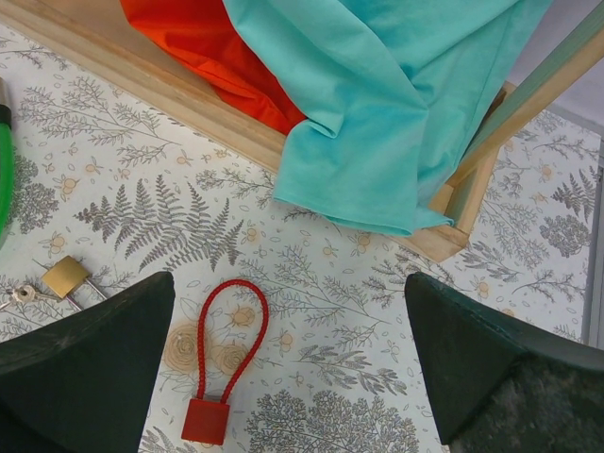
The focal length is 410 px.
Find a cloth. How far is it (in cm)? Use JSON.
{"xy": [389, 68], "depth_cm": 34.8}
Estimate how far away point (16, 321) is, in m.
0.341
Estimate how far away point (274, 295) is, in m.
0.389
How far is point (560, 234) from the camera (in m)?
0.477
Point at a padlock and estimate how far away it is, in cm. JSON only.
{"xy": [203, 428], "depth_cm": 32.1}
